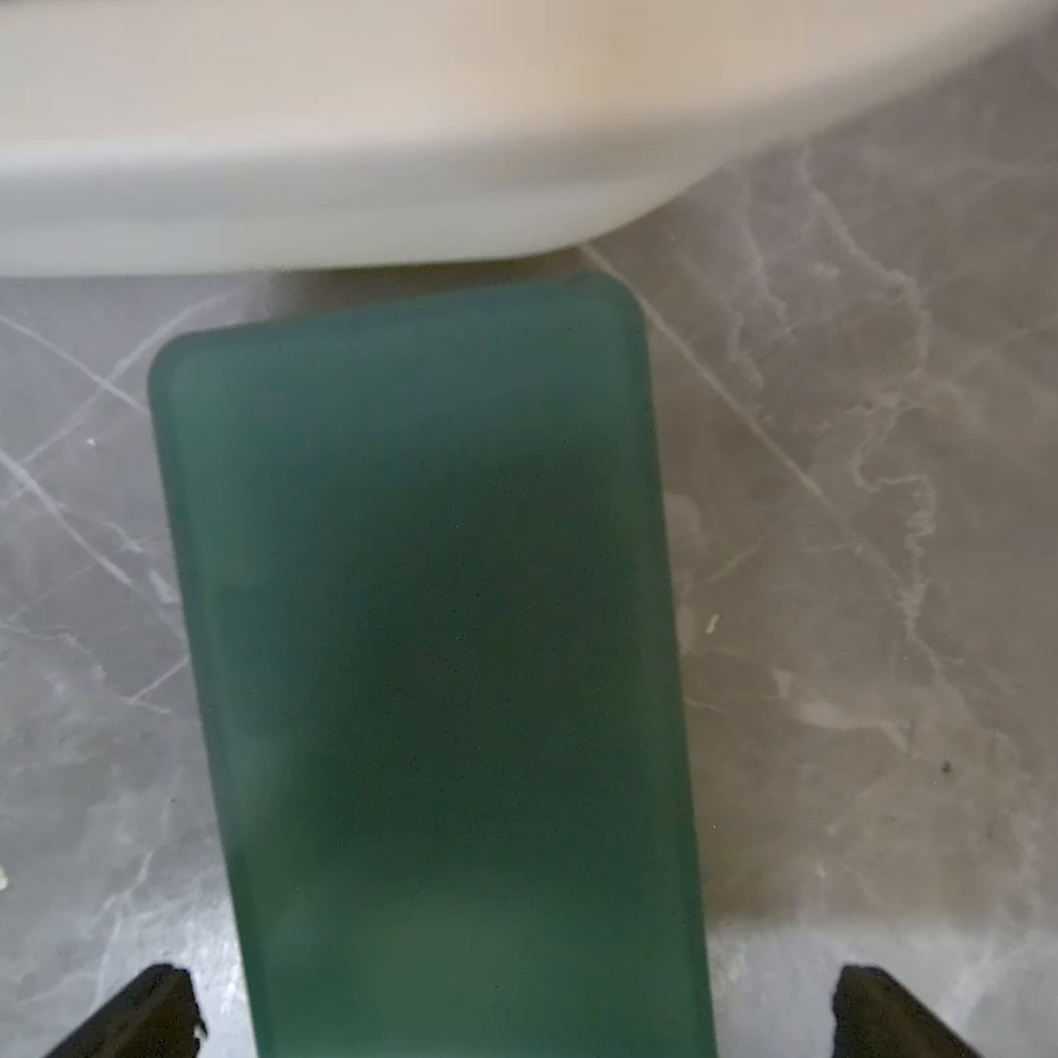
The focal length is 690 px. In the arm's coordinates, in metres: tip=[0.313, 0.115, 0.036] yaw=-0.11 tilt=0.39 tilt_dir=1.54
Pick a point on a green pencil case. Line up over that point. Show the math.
Green pencil case: pixel (435, 686)
Where the gripper would land: (500, 969)
Error right in the image ≈ -0.009 m
Error up in the image ≈ 0.040 m
Image right, in the arm's axes = (cos(yaw), sin(yaw)) = (cos(-0.11), sin(-0.11)) = (0.994, -0.110)
Image up, in the arm's axes = (-sin(yaw), cos(yaw)) = (0.110, 0.994)
Move = error right × image right + error up × image up = -0.009 × (0.994, -0.110) + 0.040 × (0.110, 0.994) = (-0.005, 0.041) m
Goal = tip + move = (0.313, 0.115) + (-0.005, 0.041) = (0.308, 0.156) m
Distance to move = √((-0.005)² + 0.041²) = 0.041 m
Lined up already (within 0.02 m)? 0.041 ≥ 0.02, so no
